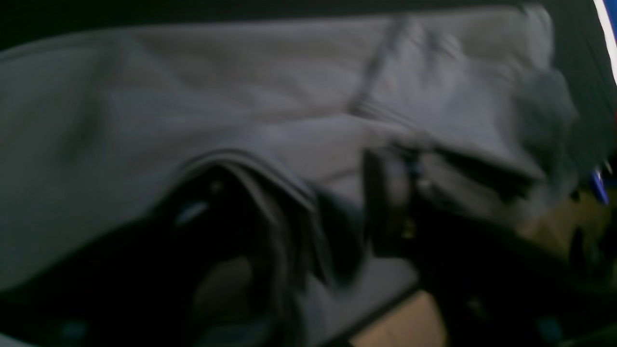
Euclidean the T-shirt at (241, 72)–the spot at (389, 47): 3.9 inches.
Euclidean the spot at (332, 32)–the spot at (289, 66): 1.5 inches.
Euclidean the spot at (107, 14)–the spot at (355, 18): 5.2 inches.
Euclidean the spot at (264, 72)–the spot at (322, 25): 1.9 inches.
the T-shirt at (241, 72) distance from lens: 5.5 inches.
